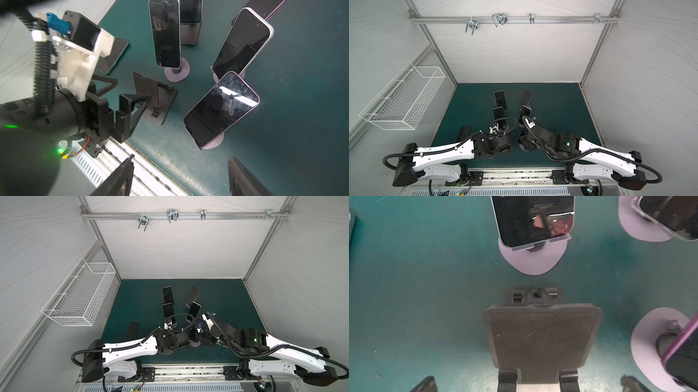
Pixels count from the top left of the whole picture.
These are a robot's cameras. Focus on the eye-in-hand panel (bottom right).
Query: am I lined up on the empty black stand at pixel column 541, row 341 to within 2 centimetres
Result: Yes
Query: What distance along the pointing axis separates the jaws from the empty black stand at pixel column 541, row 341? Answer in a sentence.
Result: To be level with the empty black stand at pixel column 541, row 341, the gripper must still advance 33 millimetres.
